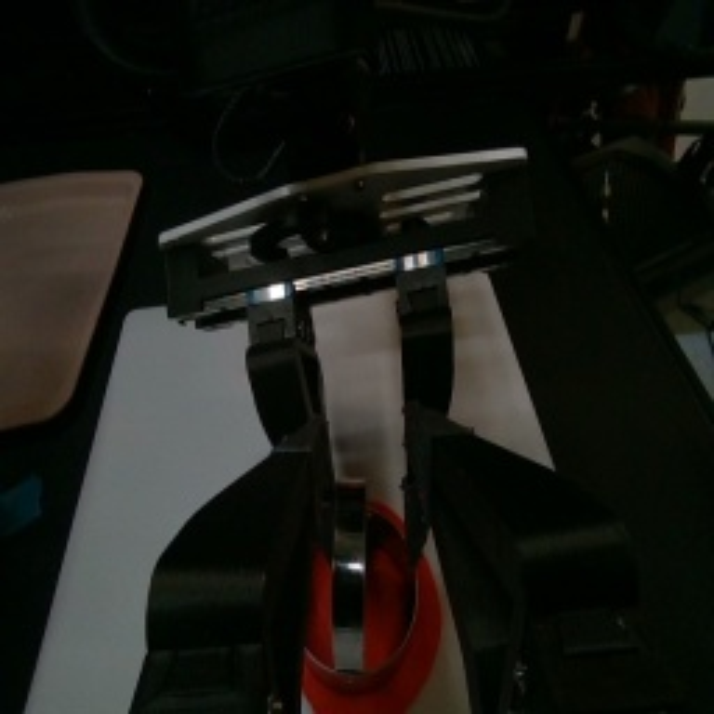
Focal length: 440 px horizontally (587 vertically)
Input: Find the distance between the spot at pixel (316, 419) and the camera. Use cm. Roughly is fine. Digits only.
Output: 14
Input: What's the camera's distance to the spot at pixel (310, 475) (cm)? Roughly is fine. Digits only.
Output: 12
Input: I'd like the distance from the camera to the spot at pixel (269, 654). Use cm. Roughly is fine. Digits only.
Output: 7
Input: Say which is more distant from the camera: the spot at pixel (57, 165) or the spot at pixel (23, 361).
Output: spot at pixel (57, 165)
